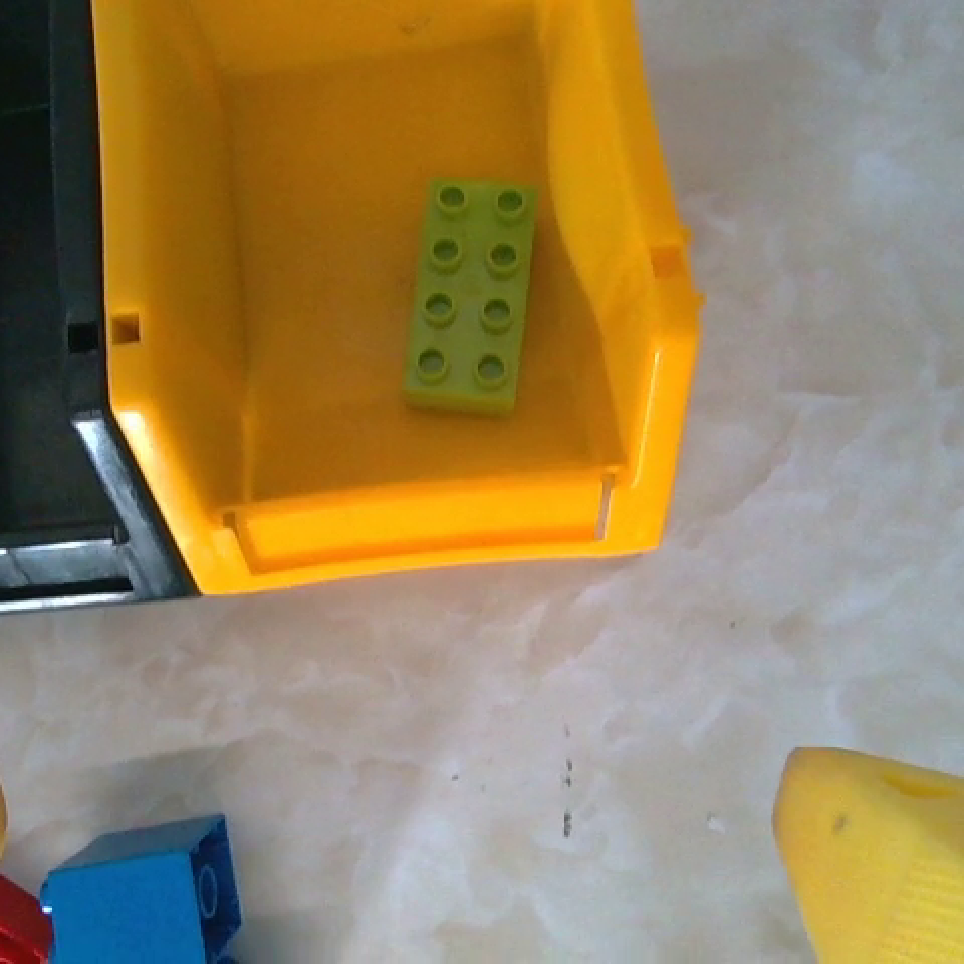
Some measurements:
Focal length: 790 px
(1) If the image is given a quarter turn clockwise, would the lime green lego at pixel (476, 239) end up above or below the blue lego at pixel (147, 894)?
Solution: below
(2) Seen from the wrist camera, should the robot steer its gripper right or left to retreat from the blue lego at pixel (147, 894)?
Solution: right
